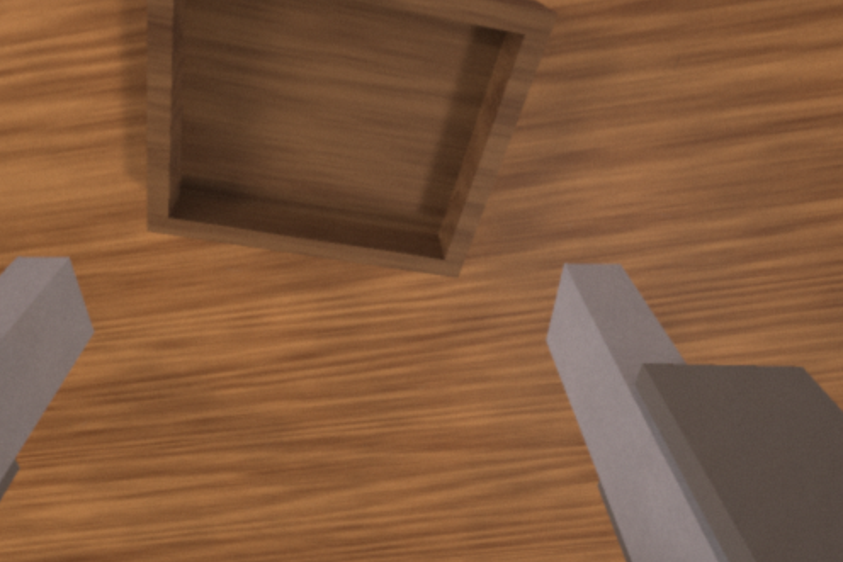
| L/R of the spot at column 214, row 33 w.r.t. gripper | Left |
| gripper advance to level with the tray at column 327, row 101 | 76 millimeters |
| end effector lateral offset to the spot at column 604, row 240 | Right 93 millimeters |
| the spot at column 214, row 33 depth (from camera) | 150 millimeters |
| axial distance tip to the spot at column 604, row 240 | 85 millimeters |
